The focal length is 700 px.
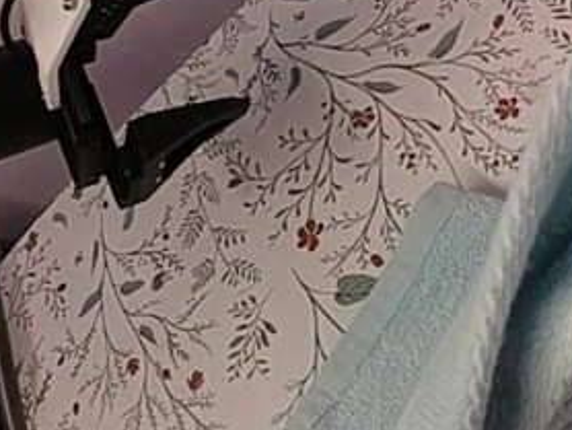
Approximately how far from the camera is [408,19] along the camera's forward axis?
1.377 feet

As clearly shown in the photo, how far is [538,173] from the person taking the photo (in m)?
0.092

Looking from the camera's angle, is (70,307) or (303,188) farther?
(70,307)

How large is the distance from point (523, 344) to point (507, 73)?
29.0 cm

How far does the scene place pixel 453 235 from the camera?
31.9cm

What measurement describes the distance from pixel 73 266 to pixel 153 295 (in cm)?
10.4

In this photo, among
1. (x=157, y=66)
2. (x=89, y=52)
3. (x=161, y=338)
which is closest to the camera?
(x=89, y=52)

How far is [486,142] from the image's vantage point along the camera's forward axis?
344mm

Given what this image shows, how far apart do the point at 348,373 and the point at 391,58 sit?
0.195 m

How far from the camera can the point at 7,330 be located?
53.7 centimetres

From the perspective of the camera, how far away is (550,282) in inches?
3.76

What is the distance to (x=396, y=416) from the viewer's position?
293 mm

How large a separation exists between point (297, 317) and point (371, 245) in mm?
54

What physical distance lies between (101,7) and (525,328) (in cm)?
24.4

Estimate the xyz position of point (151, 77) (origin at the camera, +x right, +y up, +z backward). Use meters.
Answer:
(-0.119, 0.117, -0.596)

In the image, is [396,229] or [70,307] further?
[70,307]

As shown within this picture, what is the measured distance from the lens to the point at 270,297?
384 mm

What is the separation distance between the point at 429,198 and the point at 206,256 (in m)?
0.154

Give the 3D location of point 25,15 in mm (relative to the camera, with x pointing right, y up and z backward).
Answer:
(-127, 92, -312)

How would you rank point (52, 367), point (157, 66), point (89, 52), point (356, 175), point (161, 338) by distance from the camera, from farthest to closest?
point (157, 66) > point (52, 367) > point (161, 338) > point (356, 175) > point (89, 52)

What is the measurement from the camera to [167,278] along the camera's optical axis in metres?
0.441

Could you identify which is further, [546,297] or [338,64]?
[338,64]

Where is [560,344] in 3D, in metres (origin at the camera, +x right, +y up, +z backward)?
(0.037, -0.018, -0.089)
